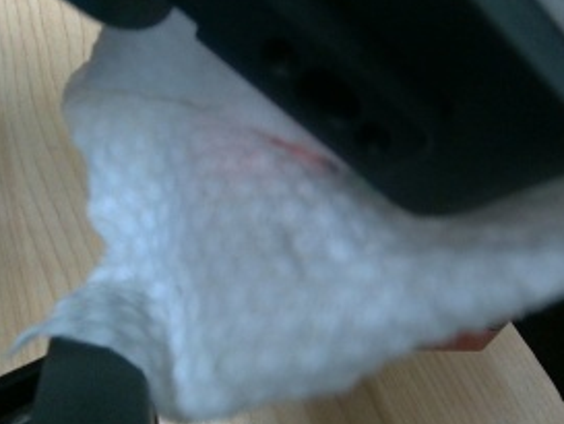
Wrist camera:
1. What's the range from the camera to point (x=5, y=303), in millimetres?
I'd estimate 155mm.
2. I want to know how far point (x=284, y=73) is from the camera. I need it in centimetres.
It's 3.5cm away.
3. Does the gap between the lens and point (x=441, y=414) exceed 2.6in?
Yes
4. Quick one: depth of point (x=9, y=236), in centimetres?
The depth is 17.0cm.
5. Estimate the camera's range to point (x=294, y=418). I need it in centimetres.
I'd say 12.7cm.
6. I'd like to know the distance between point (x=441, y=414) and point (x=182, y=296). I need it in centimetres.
9.1cm or so.
